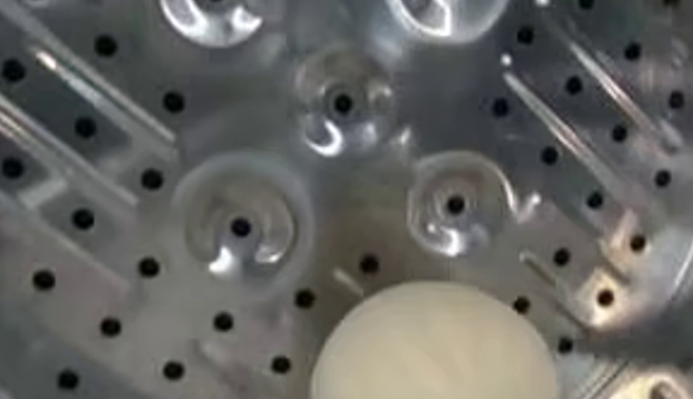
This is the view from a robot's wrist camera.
Please report the distance between the lens and the perforated tray at x=285, y=138. Measure in m.
Answer: Depth: 0.256 m.
Please report the distance between the lens and point x=49, y=215. Measure in m.
Answer: Depth: 0.250 m.
Please report the distance between the lens and point x=99, y=383. Measure in m.
Answer: Depth: 0.259 m.
Please report the distance between the lens and point x=304, y=44. Measure in m.
Answer: Depth: 0.251 m.
Please report the distance between the lens and point x=287, y=248. Measure in m.
Answer: Depth: 0.261 m.
Please report the distance between the lens and point x=123, y=85. Measure in m.
Answer: Depth: 0.246 m.
